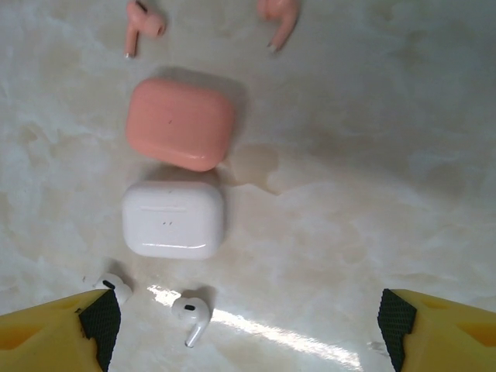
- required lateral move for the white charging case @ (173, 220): left
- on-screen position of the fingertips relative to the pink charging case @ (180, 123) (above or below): below
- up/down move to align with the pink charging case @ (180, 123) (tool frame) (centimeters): 3.4 up
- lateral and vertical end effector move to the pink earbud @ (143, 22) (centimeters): 5.9 to the left; 8.3 up
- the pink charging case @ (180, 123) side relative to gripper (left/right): left
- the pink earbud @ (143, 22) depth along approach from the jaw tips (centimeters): 12.7
